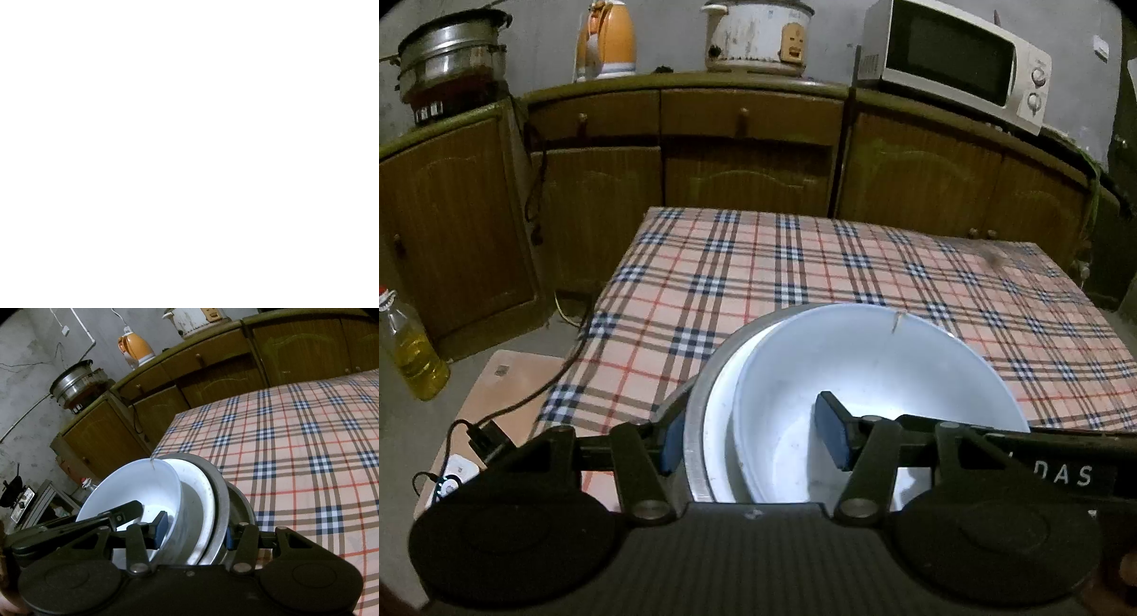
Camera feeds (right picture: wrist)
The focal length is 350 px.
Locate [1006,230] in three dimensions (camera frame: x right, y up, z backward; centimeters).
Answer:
(63.3, 23.6, -71.2)

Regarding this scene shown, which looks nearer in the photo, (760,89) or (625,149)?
(760,89)

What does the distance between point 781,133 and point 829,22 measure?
636mm

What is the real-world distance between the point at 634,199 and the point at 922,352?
2.472 feet

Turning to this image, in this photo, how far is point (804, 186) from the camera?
28.54 inches

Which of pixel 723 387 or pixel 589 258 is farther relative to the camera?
pixel 589 258

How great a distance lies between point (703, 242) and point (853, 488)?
471 millimetres

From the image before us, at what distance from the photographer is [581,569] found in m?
0.041

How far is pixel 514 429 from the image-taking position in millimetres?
347

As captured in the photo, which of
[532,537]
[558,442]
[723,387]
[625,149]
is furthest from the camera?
[625,149]

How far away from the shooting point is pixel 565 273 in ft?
2.955

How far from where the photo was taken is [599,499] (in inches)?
7.97

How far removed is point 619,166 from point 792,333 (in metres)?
0.735

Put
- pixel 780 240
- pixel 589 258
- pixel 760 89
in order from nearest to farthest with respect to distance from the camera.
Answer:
pixel 780 240, pixel 760 89, pixel 589 258

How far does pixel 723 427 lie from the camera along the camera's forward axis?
111mm

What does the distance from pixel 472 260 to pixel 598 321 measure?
2.355 feet

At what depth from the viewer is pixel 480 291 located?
76.3 centimetres

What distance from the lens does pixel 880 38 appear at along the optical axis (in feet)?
1.944

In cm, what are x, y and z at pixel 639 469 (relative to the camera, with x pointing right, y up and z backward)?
(-2.7, -3.4, -7.4)

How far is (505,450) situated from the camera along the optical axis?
0.251 m

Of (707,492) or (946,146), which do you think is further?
(946,146)

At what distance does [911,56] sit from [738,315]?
709 millimetres

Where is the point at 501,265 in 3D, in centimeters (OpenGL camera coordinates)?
(-70.4, 15.9, -77.8)
